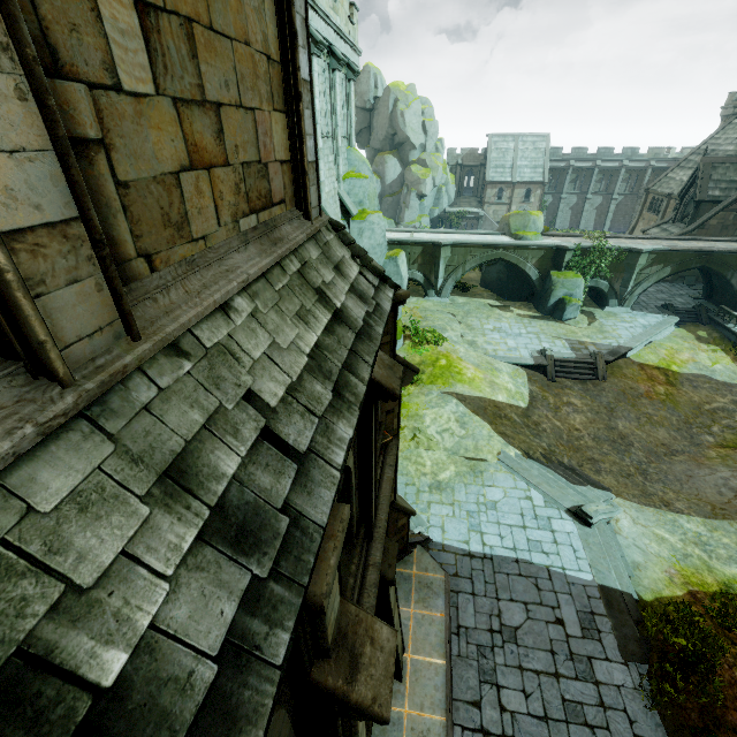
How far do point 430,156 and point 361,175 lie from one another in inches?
1650

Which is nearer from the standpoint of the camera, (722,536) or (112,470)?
(112,470)

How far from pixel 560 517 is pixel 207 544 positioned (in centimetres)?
1465

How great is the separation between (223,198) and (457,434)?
15.3 metres

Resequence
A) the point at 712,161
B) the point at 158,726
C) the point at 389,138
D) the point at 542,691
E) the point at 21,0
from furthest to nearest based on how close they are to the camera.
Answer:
the point at 389,138
the point at 712,161
the point at 542,691
the point at 21,0
the point at 158,726

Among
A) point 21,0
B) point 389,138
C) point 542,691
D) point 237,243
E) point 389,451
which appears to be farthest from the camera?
point 389,138

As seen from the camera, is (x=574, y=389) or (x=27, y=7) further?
(x=574, y=389)

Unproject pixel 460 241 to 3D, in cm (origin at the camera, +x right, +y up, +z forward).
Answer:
(719, 1000, 2895)

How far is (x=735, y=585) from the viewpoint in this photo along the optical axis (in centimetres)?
1179

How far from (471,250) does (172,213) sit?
29412 millimetres

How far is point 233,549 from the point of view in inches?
84.6

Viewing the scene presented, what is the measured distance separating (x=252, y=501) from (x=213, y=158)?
2905 millimetres

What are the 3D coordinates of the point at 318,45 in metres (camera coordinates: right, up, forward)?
(-1.63, 10.54, 12.02)

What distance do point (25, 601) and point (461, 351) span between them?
22496 mm

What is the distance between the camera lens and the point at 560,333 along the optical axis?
26328 mm

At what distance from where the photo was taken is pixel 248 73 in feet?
12.1

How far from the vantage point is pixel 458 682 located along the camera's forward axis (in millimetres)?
9445

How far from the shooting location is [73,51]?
195cm

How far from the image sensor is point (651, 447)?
18391 mm

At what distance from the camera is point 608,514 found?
13930 millimetres

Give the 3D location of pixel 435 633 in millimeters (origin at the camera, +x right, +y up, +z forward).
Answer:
(1850, -7288, 10117)

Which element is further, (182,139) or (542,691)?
(542,691)

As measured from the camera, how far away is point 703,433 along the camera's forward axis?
19562 millimetres
